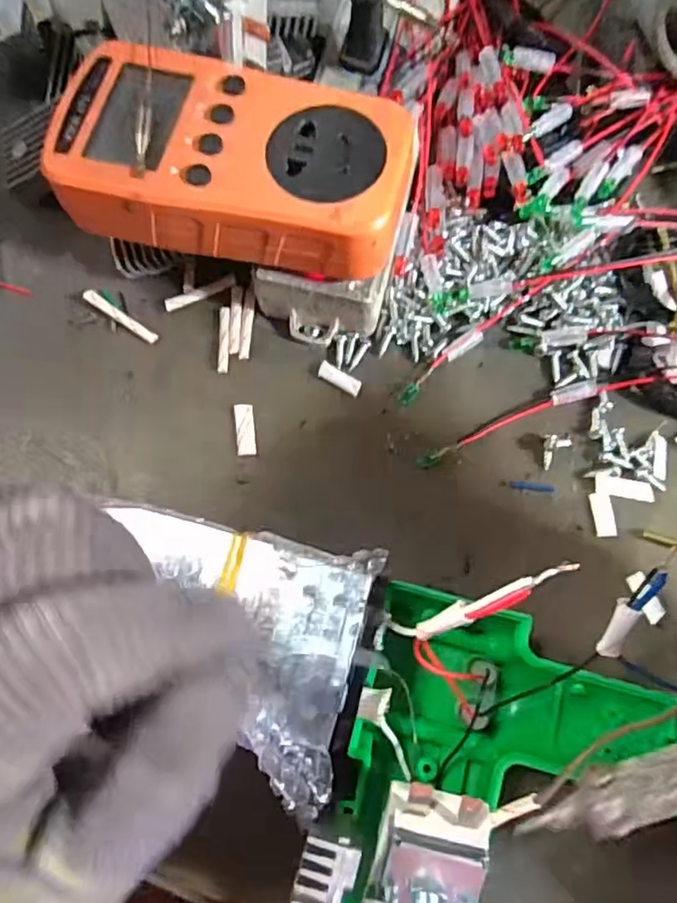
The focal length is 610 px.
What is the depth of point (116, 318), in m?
0.27
